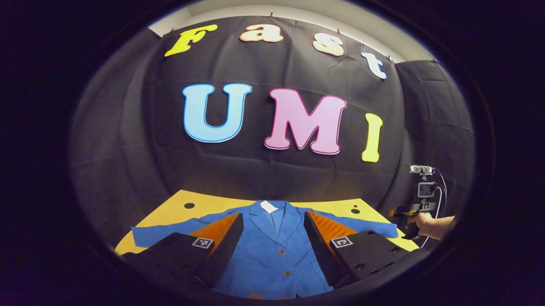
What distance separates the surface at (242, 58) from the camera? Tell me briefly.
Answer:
Maybe 42.1 cm.
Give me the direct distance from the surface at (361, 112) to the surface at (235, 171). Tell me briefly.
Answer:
Straight line: 66.1 cm.
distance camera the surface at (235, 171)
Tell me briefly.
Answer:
59.2 cm or so.
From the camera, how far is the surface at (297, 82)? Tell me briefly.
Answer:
It's roughly 47.1 cm from the lens.
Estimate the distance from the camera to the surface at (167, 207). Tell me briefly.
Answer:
That's 44.7 cm.
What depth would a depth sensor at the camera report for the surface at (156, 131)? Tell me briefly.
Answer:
Approximately 48.5 cm.
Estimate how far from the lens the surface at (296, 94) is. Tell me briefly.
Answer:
It's 48.8 cm away.
